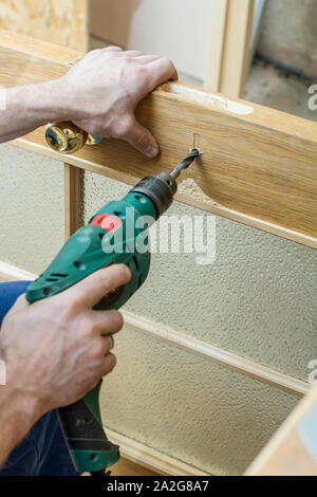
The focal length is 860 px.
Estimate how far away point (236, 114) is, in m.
0.858
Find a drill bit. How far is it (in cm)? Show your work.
Pixel: (185, 163)
Edges: (172, 177), (198, 149)
Span in pixels = sqrt((198 - 172)^2 + (177 - 149)^2) = 38 px
Real span ≈ 3.9 cm
Distance from the camera = focal length * real span / span in pixels = 860 * 3.9 / 38 = 88.3 cm
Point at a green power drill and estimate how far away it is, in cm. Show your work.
Pixel: (87, 260)
Edges: (77, 470), (141, 181)
Span in pixels = sqrt((141 - 77)^2 + (470 - 181)^2) = 296 px
Real span ≈ 29.1 cm
Distance from the camera = focal length * real span / span in pixels = 860 * 29.1 / 296 = 84.5 cm
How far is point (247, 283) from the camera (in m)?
0.995
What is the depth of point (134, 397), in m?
1.223
